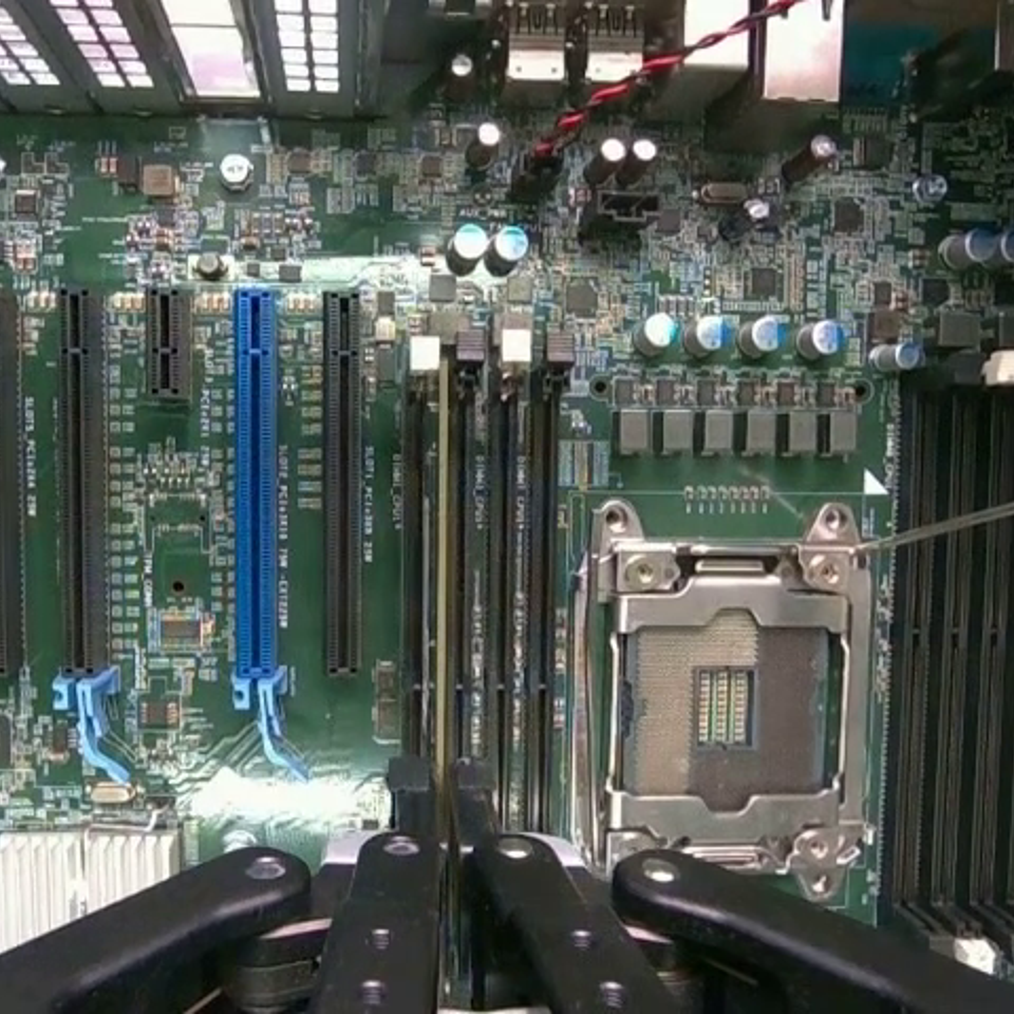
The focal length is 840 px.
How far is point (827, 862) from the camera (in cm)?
20.8
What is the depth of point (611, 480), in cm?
20.6
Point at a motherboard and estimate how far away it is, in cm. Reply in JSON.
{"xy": [362, 455], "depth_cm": 20.3}
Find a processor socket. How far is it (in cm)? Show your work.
Pixel: (738, 639)
Endpoints: (609, 699), (869, 701)
Span in pixels = sqrt((869 - 609)**2 + (701 - 699)**2) = 260 px
True span ~ 6.8 cm
Depth = focal length * true span / span in pixels = 840 * 6.8 / 260 = 22.0 cm
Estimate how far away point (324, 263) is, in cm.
20.0
